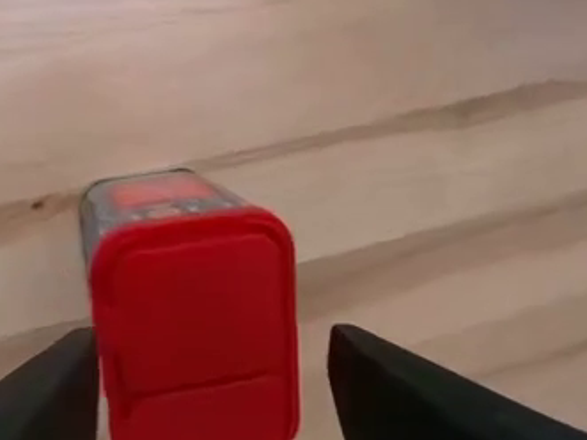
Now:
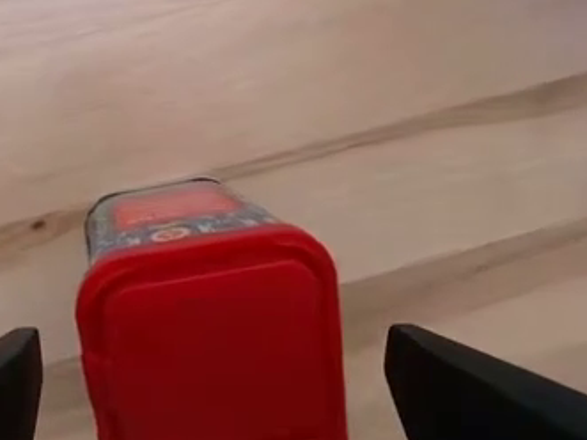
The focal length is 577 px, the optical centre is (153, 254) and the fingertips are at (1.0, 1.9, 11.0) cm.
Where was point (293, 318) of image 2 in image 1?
[258, 279]
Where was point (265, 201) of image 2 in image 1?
[235, 189]
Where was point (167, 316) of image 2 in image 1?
[163, 276]
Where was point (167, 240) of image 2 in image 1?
[163, 217]
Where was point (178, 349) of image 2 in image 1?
[171, 303]
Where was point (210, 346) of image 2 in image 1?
[195, 301]
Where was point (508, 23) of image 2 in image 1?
[440, 47]
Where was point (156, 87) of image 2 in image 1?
[143, 89]
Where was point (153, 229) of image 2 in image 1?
[148, 208]
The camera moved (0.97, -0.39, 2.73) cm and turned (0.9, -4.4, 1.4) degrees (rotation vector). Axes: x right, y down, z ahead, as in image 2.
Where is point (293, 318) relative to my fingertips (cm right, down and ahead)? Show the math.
Same point in image 1: (258, 279)
Lens distortion: small
With the camera's turn undone = (258, 279) rotated by (-0.9, 4.4, -1.4) degrees = (305, 285)
Parallax in y = 285 - 318 = -33 px
Pixels from centre = 285 - 254 = 31 px
Depth = (focal length * move down - pixels from centre * move ahead) / parallax = (577 * (-0.39) - 31 * 2.73) / (-33) = (-225.03 - 84.63) / (-33) = -309.66 / (-33) = 9.4 cm
Right of the camera = (x - centre x) * depth / focal length = (293 - 153) * 9.4 / 577 = 2.3 cm
Down from the camera = (y - centre y) * depth / focal length = (318 - 254) * 9.4 / 577 = 1.0 cm
Offset = (right, down, depth) - fingertips = (2.3, 1.0, 9.4) - (1.0, 1.9, 11.0) = (1.3, -0.9, -1.6) cm
Would the fingertips close on that exact spot? maybe
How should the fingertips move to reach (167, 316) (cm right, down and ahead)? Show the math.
Same point in image 1: (163, 276)
Lens distortion: small
With the camera's turn undone = (163, 276) rotated by (-0.9, 4.4, -1.4) degrees = (208, 284)
Parallax in x = 208 - 167 = 41 px
Pixels from centre = 208 - 153 = 55 px
Depth = (focal length * move right - pixels from centre * move ahead) / parallax = (577 * 0.97 - 55 * 2.73) / 41 = (559.69 - 150.15) / 41 = 409.54 / 41 = 10.0 cm
Right of the camera = (x - centre x) * depth / focal length = (167 - 153) * 10.0 / 577 = 0.2 cm
Down from the camera = (y - centre y) * depth / focal length = (316 - 254) * 10.0 / 577 = 1.1 cm
Offset = (right, down, depth) - fingertips = (0.2, 1.1, 10.0) - (1.0, 1.9, 11.0) = (-0.8, -0.8, -1.0) cm
Would the fingertips close on that exact spot? maybe
